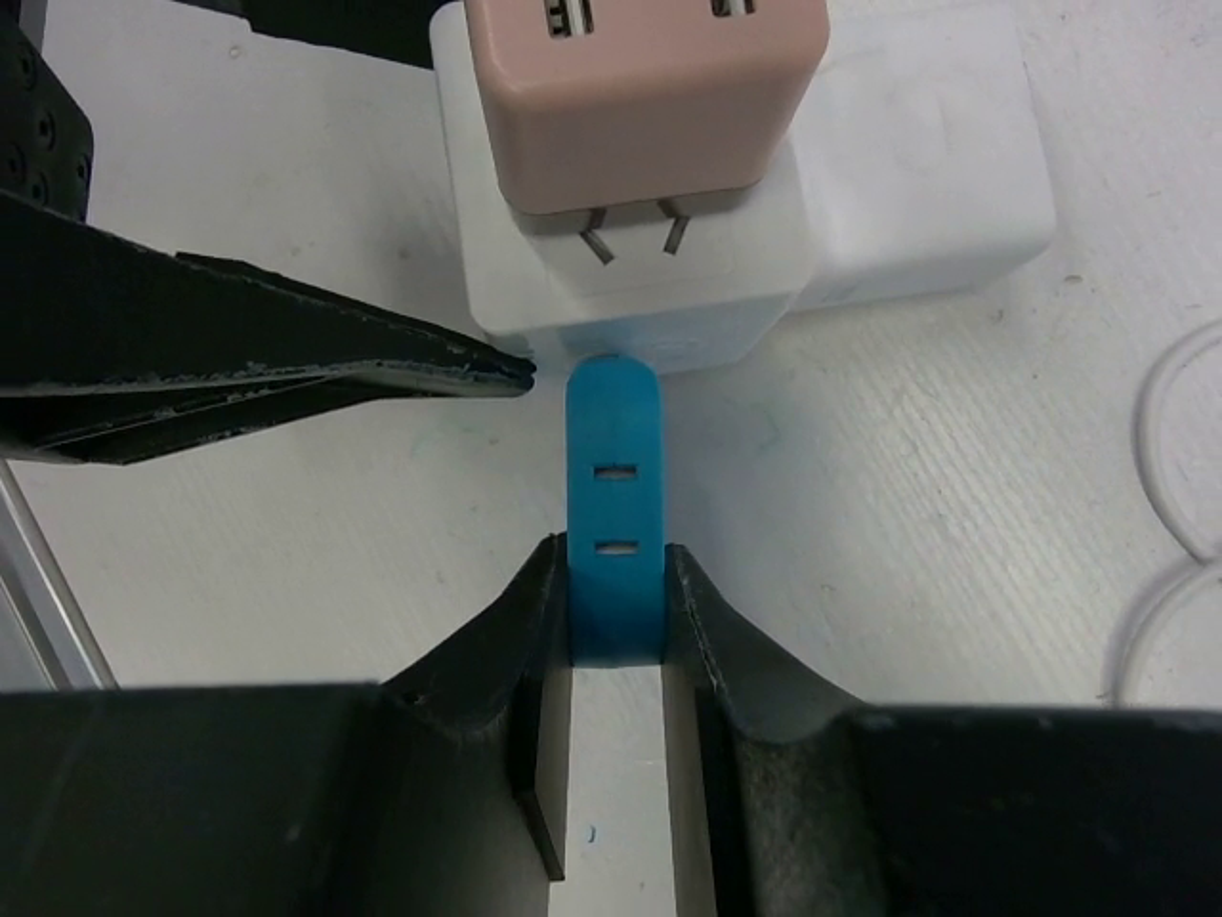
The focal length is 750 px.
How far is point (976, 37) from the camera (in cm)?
15.2
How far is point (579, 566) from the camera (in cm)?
12.4
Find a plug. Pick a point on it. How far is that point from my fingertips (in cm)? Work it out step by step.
Where the fingertips would meet: pixel (619, 561), depth ≈ 14.9 cm
Plug: pixel (617, 100), depth ≈ 8.2 cm
Ahead = object depth − fingertip depth = 8.2 − 14.9 = -6.7 cm
Right of the fingertips ≈ 0.0 cm
Down from the fingertips ≈ -5.9 cm
Distance = √(ahead² + right² + down²) = √((-6.7)² + 0.0² + (-5.9)²) = 8.9 cm
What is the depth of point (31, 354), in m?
0.072
